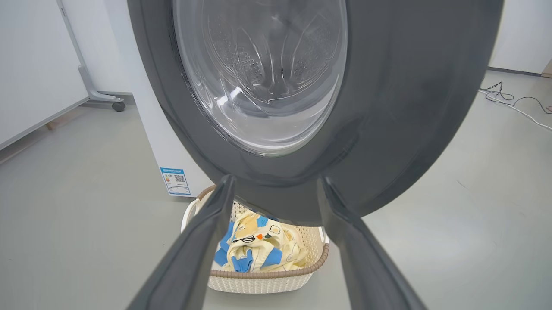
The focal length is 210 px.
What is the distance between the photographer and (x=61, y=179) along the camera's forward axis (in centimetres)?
69.5

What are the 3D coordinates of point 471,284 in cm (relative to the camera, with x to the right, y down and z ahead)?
(47.4, 32.3, 48.0)

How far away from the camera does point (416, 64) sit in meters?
0.14

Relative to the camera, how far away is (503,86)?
1.84 meters

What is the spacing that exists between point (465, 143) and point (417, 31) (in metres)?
1.22

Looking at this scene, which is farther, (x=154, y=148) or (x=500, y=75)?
(x=500, y=75)

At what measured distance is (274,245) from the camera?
436 mm

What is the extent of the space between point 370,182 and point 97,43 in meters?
1.32

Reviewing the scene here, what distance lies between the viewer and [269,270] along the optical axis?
0.43 meters

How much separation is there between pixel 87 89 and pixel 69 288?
3.405 ft

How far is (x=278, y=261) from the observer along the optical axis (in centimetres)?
41.7

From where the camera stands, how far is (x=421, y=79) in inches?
5.51

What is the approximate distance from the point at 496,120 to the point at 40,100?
2412mm

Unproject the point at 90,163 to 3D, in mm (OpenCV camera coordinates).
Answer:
(-684, 49, 770)

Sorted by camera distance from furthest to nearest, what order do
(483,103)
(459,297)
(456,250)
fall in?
1. (483,103)
2. (456,250)
3. (459,297)

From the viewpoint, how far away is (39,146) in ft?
2.79

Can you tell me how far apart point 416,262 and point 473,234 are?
235mm

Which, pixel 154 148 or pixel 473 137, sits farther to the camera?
pixel 473 137

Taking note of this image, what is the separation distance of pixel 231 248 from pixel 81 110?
1.25m

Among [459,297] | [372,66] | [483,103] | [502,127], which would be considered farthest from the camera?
[483,103]

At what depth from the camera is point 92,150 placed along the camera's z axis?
2.727 ft

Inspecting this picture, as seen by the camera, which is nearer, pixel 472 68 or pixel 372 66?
pixel 472 68

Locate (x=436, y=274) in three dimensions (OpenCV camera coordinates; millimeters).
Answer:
(398, 304, 500)
